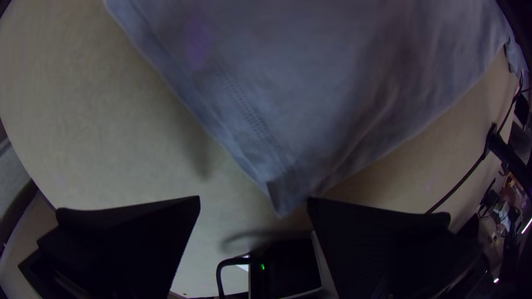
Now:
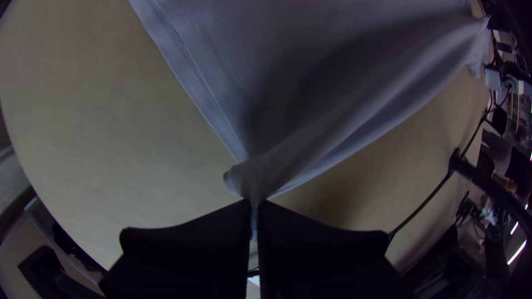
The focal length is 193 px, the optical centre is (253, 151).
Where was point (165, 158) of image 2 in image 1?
[114, 114]
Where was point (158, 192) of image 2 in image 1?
[115, 158]
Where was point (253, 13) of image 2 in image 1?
out of view
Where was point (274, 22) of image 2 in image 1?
out of view
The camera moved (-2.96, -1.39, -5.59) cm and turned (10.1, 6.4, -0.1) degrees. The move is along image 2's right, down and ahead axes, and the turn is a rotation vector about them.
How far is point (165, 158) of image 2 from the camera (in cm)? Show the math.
In image 1: (114, 114)
Lens distortion: too large to triangulate
Depth by eye: about 14.9 cm
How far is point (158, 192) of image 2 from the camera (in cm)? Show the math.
In image 1: (115, 158)
Lens distortion: too large to triangulate
Depth by eye: about 15.8 cm
